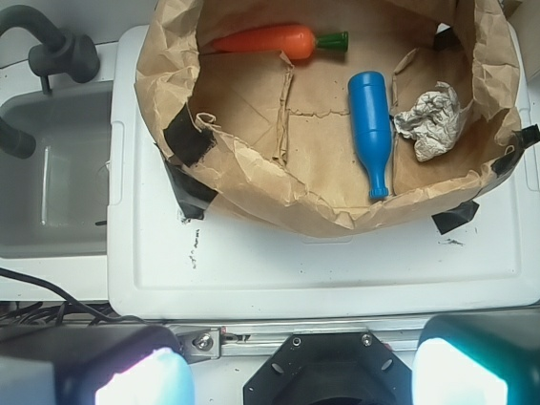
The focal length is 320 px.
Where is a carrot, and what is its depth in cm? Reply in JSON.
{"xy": [296, 40], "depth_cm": 28.0}
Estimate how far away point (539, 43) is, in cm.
26.2
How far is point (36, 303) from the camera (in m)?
0.295
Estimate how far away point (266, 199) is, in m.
0.177
